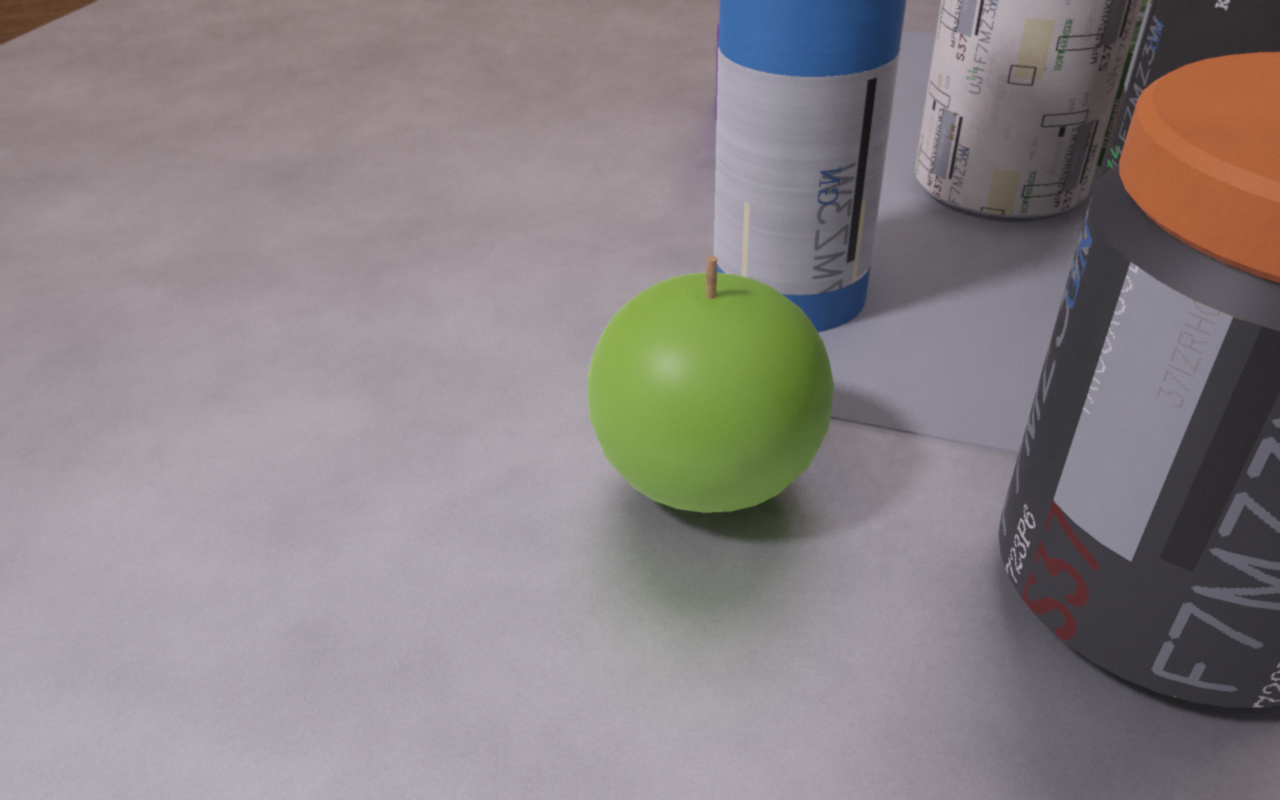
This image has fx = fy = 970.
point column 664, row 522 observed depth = 0.250 m
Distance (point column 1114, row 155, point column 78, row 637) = 0.309 m
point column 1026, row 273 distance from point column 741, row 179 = 0.117 m
